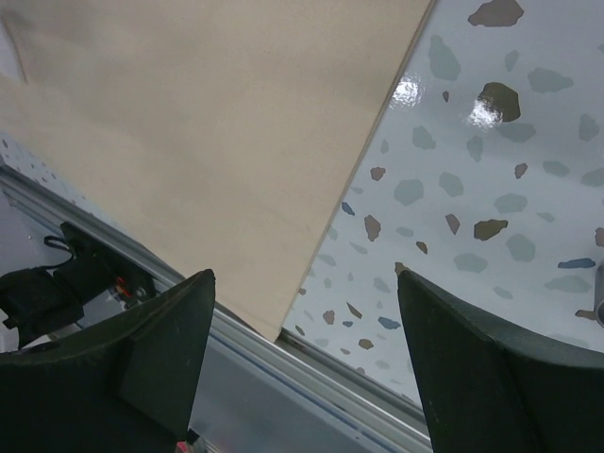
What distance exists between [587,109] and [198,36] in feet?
0.742

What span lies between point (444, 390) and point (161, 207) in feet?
1.163

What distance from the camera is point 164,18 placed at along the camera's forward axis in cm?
25.3

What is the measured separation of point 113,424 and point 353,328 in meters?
0.271

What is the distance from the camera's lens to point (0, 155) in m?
0.612

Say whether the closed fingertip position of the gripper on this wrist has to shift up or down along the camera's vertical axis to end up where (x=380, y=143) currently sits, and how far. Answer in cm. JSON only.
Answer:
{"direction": "up", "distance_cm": 7.0}

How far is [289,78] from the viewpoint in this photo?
22.6 cm

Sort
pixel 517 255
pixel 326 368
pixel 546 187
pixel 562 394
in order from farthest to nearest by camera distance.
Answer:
pixel 326 368 > pixel 517 255 > pixel 546 187 > pixel 562 394

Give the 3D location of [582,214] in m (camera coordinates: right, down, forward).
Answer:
(0.134, -0.009, 0.180)

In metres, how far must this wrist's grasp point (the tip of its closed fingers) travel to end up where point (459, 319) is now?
0.070

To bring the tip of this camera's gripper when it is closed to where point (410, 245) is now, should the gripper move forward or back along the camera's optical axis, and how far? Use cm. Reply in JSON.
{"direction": "forward", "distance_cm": 9.7}

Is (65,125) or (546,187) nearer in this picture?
(546,187)

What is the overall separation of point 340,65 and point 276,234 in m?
0.149

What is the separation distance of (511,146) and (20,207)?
781 millimetres

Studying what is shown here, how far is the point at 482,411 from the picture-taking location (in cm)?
7.6

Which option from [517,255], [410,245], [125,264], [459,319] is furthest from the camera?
[125,264]

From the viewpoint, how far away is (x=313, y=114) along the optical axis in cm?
23.0

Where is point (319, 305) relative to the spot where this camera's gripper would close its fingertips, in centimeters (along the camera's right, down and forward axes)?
(1.0, 4.8, 18.6)

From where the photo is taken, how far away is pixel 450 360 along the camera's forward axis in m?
0.094

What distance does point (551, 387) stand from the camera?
54 mm

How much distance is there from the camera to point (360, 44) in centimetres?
19.2

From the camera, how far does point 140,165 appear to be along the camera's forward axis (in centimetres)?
36.8

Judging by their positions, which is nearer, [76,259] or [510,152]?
[510,152]

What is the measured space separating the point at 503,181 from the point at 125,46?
290 mm

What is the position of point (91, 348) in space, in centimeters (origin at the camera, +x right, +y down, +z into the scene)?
(-4.2, 2.2, 7.0)

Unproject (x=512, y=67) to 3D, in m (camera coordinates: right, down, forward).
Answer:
(0.091, -0.074, 0.164)
